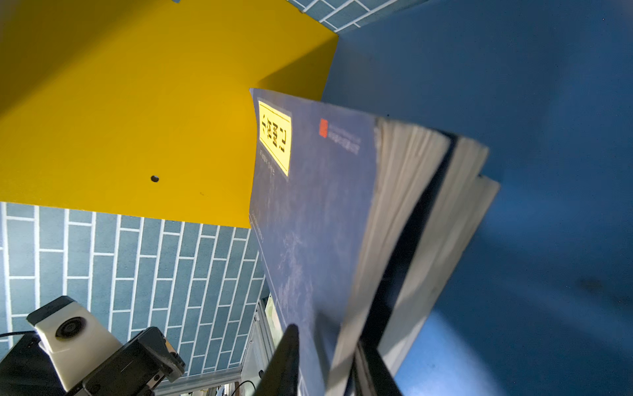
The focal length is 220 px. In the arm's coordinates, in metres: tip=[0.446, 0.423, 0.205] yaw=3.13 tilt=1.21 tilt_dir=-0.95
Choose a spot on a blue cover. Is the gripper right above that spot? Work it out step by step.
Blue cover: at (308, 212)
Spot straight below the gripper: (319, 334)
Gap right in the picture ≈ 0.005 m (measured parallel to the ground, though from here the point appears left of the landing spot)
Gap up in the picture ≈ 0.048 m
Picture right, in the arm's axes = (cos(yaw), sin(yaw)) = (cos(3.13), sin(3.13)) = (-1.000, 0.012)
Picture up, in the arm's axes = (-sin(yaw), cos(yaw)) = (-0.012, -1.000)
Move = gap right × picture right + gap up × picture up = 0.005 × (-1.000, 0.012) + 0.048 × (-0.012, -1.000) = (-0.006, -0.048) m
New position = tip + move = (0.446, 0.423) + (-0.006, -0.048) = (0.440, 0.375) m
Distance to move = √((-0.006)² + (-0.048)²) = 0.048 m
Lined up (within 0.02 m)? 0.048 ≥ 0.02, so no
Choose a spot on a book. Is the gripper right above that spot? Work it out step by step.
Book: at (348, 167)
Spot straight below the gripper: (319, 334)
Gap right in the picture ≈ 0.043 m
Gap up in the picture ≈ 0.050 m
Picture right, in the arm's axes = (cos(yaw), sin(yaw)) = (cos(3.13), sin(3.13)) = (-1.000, 0.012)
Picture up, in the arm's axes = (-sin(yaw), cos(yaw)) = (-0.012, -1.000)
Move = gap right × picture right + gap up × picture up = 0.043 × (-1.000, 0.012) + 0.050 × (-0.012, -1.000) = (-0.044, -0.049) m
New position = tip + move = (0.446, 0.423) + (-0.044, -0.049) = (0.402, 0.374) m
Distance to move = √((-0.044)² + (-0.049)²) = 0.066 m
Lined up (within 0.02 m)? 0.066 ≥ 0.02, so no
